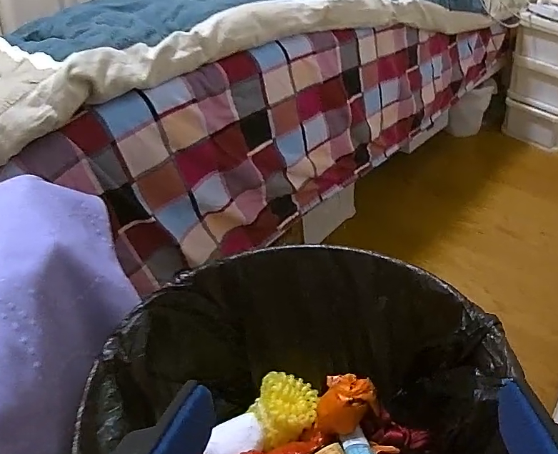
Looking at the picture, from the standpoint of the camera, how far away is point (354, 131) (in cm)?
90.5

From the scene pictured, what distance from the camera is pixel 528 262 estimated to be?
1031 millimetres

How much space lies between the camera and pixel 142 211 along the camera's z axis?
1.921 feet

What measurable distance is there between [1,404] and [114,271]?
0.611 ft

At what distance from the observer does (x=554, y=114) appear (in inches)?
53.89

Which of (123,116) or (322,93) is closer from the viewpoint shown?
(123,116)

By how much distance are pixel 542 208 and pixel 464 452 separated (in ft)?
3.95

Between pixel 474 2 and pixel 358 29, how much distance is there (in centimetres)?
56.2

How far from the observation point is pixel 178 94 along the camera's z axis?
0.58 meters

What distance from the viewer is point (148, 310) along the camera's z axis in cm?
29.9

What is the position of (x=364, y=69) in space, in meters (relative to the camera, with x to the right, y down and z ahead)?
(0.166, -0.331, 0.869)

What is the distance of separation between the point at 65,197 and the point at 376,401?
314mm

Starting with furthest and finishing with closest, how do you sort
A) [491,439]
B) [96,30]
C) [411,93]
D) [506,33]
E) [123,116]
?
1. [506,33]
2. [411,93]
3. [96,30]
4. [123,116]
5. [491,439]

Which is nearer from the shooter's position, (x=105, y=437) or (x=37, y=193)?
(x=105, y=437)

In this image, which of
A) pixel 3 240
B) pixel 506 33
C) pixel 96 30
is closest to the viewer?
pixel 3 240

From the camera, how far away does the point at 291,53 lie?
0.71m

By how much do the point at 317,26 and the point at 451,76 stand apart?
61.8cm

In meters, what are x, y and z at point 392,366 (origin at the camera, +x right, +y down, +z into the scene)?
(0.086, 0.107, 0.319)

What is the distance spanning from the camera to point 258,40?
25.84 inches

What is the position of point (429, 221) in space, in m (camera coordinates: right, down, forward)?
(0.428, -0.021, 1.208)

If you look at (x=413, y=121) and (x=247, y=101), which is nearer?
(x=247, y=101)

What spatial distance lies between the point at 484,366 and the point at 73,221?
1.076 feet

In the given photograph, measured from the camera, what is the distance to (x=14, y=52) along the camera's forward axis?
2.652ft
